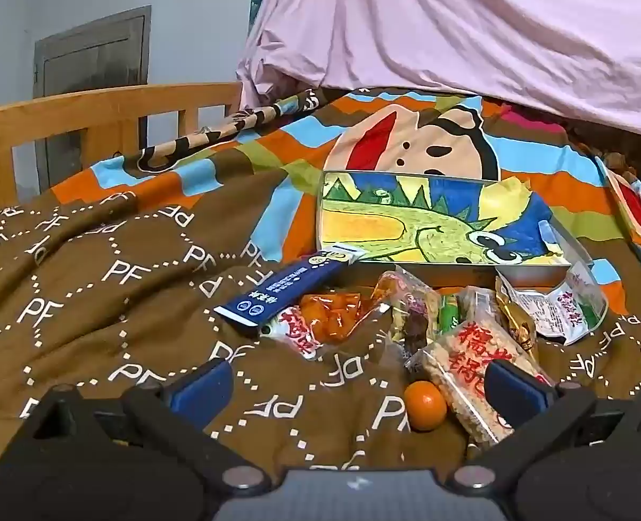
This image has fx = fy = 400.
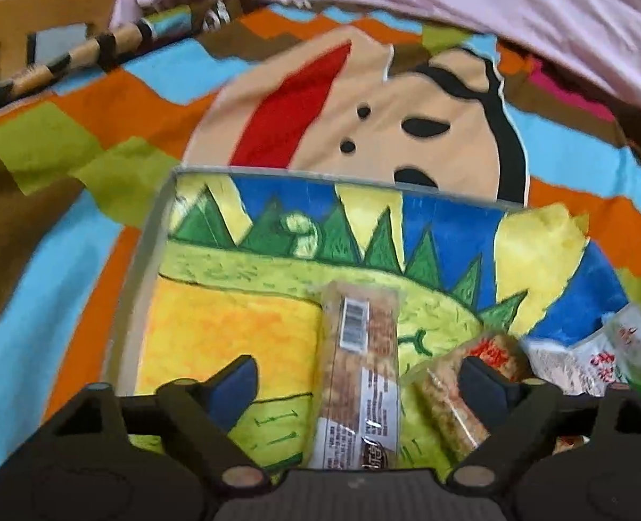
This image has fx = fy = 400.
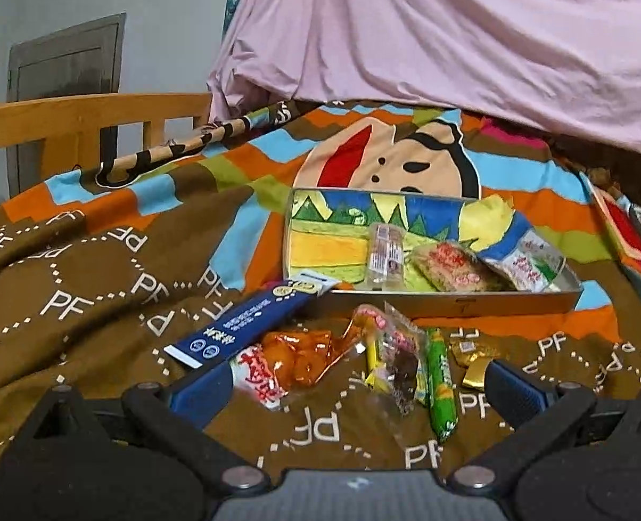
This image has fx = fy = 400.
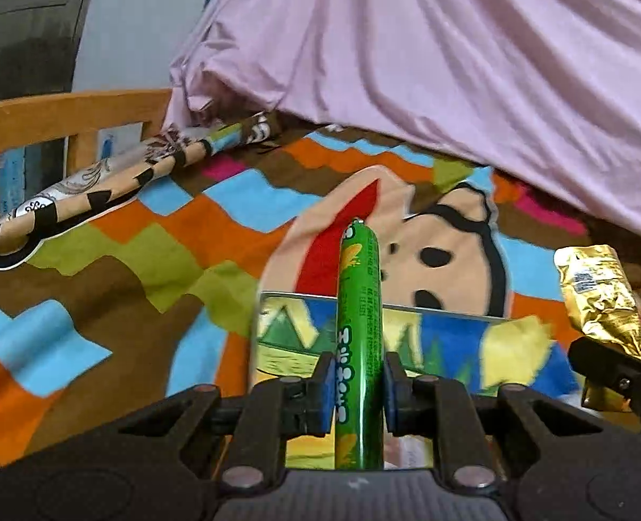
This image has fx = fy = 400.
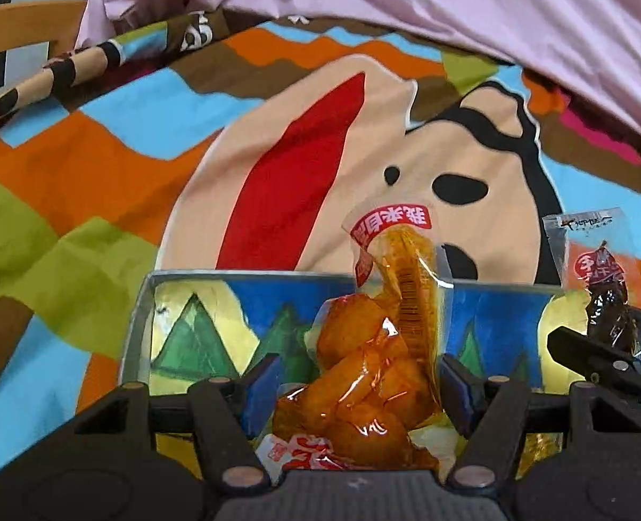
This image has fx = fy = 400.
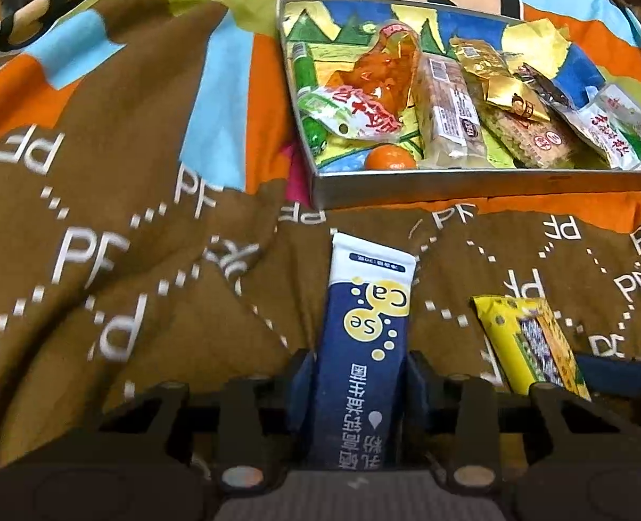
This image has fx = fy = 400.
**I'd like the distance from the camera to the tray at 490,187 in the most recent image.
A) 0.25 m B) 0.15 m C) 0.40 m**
A) 0.25 m

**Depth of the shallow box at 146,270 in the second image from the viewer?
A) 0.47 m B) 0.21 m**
B) 0.21 m

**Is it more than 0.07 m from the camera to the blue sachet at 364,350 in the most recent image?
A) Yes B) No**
A) Yes

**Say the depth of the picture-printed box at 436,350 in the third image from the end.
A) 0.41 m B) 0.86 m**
A) 0.41 m

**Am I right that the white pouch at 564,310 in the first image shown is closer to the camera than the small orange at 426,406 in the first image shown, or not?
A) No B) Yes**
A) No

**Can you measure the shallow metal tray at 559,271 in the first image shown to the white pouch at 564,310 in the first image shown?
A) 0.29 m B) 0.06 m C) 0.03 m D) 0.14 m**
B) 0.06 m

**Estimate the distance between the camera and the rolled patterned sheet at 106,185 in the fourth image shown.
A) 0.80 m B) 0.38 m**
B) 0.38 m

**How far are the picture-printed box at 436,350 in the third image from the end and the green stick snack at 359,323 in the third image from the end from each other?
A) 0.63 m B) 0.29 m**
B) 0.29 m

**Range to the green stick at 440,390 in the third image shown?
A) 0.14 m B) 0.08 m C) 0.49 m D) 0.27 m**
D) 0.27 m

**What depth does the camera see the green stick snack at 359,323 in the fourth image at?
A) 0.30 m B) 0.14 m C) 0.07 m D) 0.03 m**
B) 0.14 m

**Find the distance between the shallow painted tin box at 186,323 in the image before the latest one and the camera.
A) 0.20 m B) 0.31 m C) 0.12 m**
A) 0.20 m

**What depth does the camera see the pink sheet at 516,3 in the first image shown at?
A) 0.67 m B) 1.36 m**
A) 0.67 m

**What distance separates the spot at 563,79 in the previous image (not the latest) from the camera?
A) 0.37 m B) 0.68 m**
A) 0.37 m

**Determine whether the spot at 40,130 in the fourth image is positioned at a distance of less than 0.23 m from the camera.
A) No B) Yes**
A) No

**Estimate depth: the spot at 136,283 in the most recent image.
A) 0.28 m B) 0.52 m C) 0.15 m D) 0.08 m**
C) 0.15 m

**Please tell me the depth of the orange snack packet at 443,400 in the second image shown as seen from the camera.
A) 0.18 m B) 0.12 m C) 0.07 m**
A) 0.18 m

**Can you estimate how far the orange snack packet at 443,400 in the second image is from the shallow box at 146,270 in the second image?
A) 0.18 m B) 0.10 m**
A) 0.18 m

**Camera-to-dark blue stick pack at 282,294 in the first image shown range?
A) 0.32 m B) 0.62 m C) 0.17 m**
A) 0.32 m

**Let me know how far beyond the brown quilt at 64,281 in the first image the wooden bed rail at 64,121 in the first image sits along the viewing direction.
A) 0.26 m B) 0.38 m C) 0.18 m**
C) 0.18 m

